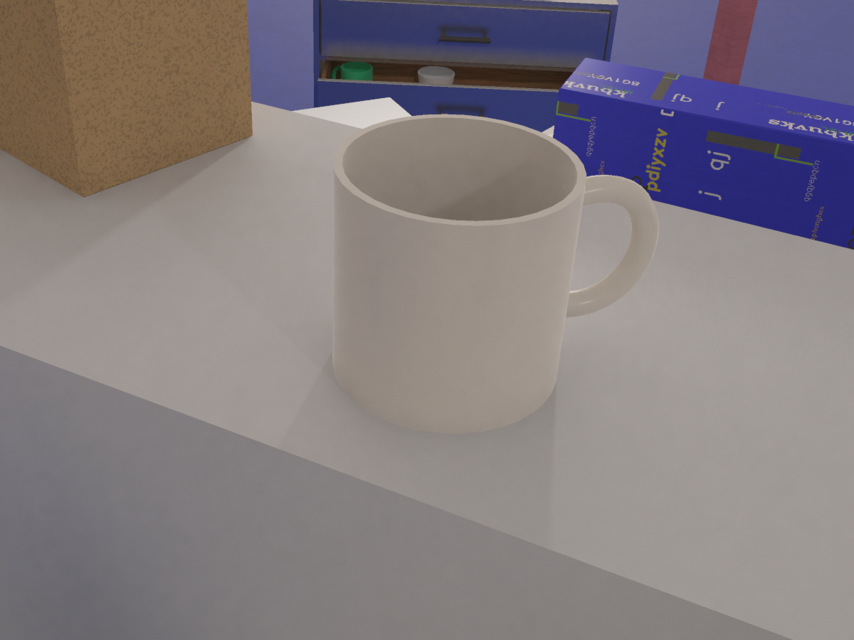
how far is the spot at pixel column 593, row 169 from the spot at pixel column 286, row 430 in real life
About 296 mm.
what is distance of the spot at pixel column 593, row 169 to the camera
About 587 mm.
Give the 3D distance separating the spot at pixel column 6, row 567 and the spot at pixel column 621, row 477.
About 285 mm.
